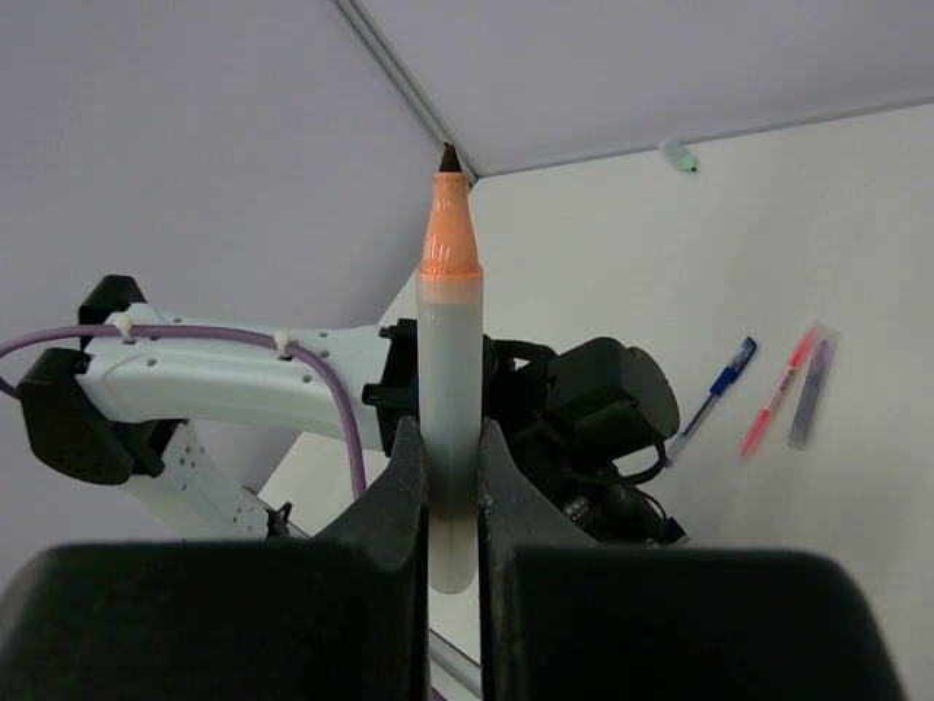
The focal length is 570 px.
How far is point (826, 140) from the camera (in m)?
0.642
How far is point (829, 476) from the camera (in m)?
0.434
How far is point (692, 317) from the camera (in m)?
0.604
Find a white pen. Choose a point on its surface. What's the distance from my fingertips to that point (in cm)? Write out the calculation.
Where the fingertips would meet: pixel (457, 432), depth: about 14.9 cm
White pen: pixel (445, 336), depth: about 11.8 cm
Forward = object depth - fingertip depth = 11.8 - 14.9 = -3.1 cm
Right of the fingertips: about -0.2 cm
Down from the fingertips: about -2.4 cm
Total distance = sqrt(forward^2 + right^2 + down^2) = sqrt((-3.1)^2 + (-0.2)^2 + (-2.4)^2) = 3.9 cm
